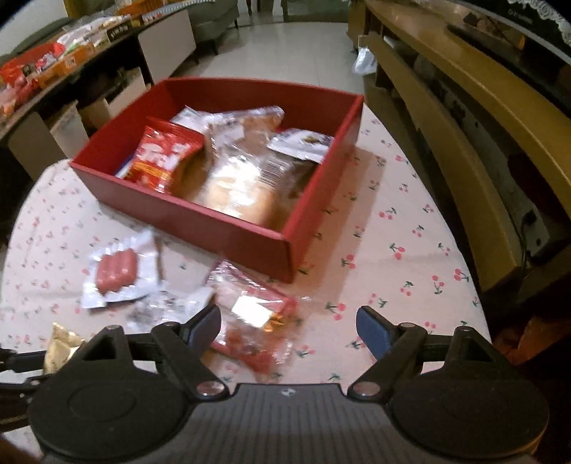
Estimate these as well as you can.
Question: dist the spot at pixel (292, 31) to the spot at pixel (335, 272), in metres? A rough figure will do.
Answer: 2.08 m or so.

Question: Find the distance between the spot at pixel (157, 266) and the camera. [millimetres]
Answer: 224 mm.

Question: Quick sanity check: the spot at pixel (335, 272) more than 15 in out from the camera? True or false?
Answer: False

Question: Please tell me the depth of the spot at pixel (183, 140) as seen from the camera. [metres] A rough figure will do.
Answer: The depth is 0.25 m.

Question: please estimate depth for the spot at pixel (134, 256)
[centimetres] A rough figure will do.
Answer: 22 cm from the camera.

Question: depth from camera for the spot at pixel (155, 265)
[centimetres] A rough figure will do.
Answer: I'd say 22 cm.

